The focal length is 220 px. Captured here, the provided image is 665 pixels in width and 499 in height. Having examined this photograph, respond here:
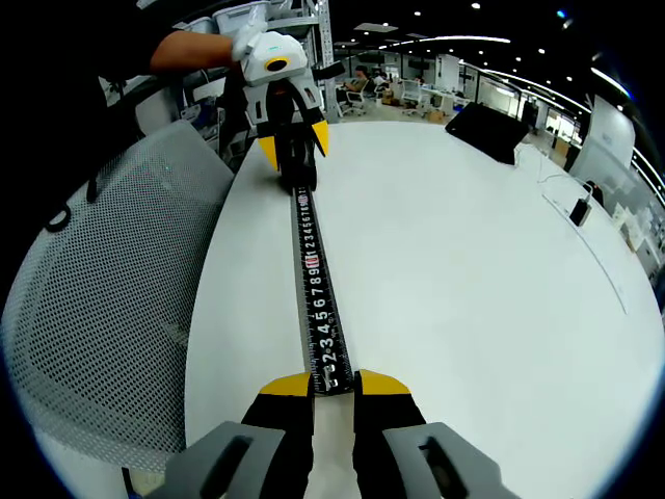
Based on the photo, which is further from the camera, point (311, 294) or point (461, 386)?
point (311, 294)

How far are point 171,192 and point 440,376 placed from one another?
337 millimetres

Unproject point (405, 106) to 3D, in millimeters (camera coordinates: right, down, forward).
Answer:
(1234, -2727, 2945)

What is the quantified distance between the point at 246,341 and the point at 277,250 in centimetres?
9.2

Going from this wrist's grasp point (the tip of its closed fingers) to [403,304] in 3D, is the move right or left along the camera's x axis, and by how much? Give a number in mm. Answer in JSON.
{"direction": "right", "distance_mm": 48}

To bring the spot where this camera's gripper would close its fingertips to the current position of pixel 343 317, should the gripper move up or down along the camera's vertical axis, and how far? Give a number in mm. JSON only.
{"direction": "up", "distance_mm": 23}

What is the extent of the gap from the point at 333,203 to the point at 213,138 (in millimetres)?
1076

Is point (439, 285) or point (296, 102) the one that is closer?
point (439, 285)

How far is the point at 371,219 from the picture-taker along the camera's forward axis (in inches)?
8.88

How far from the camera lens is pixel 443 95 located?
102.55 inches

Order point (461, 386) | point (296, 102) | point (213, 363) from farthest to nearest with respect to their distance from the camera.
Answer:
point (296, 102) → point (213, 363) → point (461, 386)

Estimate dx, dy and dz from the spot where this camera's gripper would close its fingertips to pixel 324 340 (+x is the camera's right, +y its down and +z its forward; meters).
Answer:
(-0.010, -0.013, 0.010)

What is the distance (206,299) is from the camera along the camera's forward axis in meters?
0.17

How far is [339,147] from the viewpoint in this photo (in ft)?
1.24

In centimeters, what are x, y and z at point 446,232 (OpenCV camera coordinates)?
(11.7, -3.3, 20.8)

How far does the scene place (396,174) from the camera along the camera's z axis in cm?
29.5

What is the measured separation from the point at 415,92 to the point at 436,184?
394.1cm

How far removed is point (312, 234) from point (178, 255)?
154 millimetres

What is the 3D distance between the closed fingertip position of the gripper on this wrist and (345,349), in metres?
0.01

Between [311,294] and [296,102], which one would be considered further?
[296,102]

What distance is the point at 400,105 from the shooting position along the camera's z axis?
9.753 feet

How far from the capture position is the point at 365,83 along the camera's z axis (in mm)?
2948

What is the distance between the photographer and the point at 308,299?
0.16 m

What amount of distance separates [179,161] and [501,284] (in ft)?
1.38

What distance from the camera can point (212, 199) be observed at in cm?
28.6

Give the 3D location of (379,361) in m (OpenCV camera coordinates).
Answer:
(0.030, 0.064, 0.132)

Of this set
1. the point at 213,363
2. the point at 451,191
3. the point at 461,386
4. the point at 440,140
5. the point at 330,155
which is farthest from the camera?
the point at 440,140
